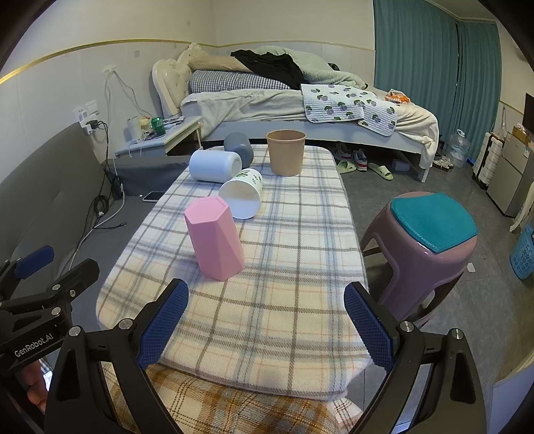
Is the breadth of the tan cup at pixel (286, 144) smaller than 7 inches?
(a) No
(b) Yes
=> (b) Yes
Does the pink hexagonal cup at pixel (212, 228) fit in 2.8 inches of space side to side?
(a) Yes
(b) No
=> (a) Yes
Is the tan cup at pixel (286, 144) nearer to the camera than the white cup at pixel (242, 192), or the other way round?
(a) the white cup
(b) the tan cup
=> (a) the white cup
Say which is nearer to the lens: the teal cushion at pixel (434, 220) or the pink hexagonal cup at pixel (212, 228).
(a) the teal cushion
(b) the pink hexagonal cup
=> (b) the pink hexagonal cup
Camera distance of the purple stool at pixel (421, 271)?
(a) 13.7 inches
(b) 23.8 inches
(c) 41.6 inches
=> (a) 13.7 inches
